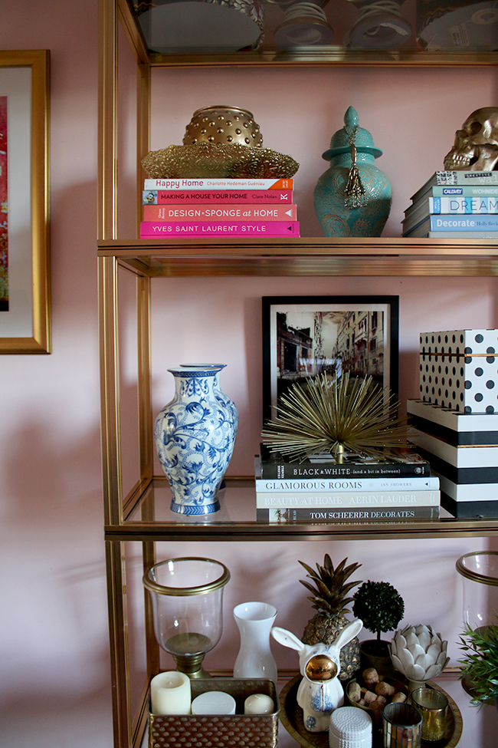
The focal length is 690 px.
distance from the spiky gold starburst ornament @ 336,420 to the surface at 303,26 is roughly 68.3 cm
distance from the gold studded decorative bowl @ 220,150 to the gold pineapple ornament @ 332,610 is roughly 79.8 cm
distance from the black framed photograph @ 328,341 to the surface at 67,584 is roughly 71.4 cm
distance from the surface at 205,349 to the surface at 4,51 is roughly 67.7 cm
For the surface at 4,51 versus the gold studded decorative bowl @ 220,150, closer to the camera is the gold studded decorative bowl @ 220,150.
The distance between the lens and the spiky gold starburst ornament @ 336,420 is 116.9 cm.
